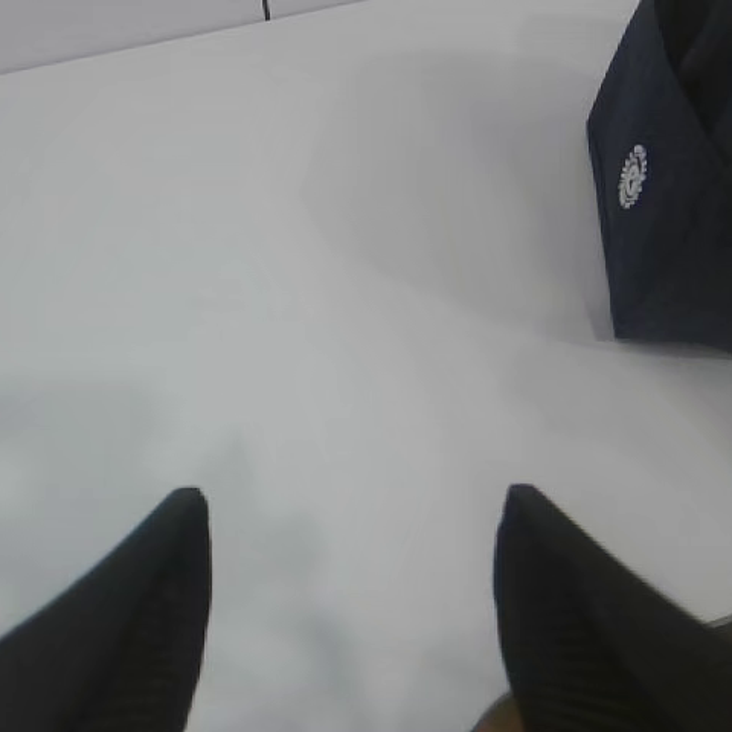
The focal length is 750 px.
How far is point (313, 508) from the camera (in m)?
0.404
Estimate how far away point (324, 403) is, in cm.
44.3
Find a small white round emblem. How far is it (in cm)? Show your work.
Position in the image: (633, 176)
Edges: (623, 208), (641, 146)
Apparent size = √((641 - 623)² + (208 - 146)²) = 65 px
Actual size ≈ 3.6 cm
Distance = focal length × actual size / apparent size = 750 × 3.6 / 65 = 41.5 cm
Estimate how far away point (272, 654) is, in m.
0.361
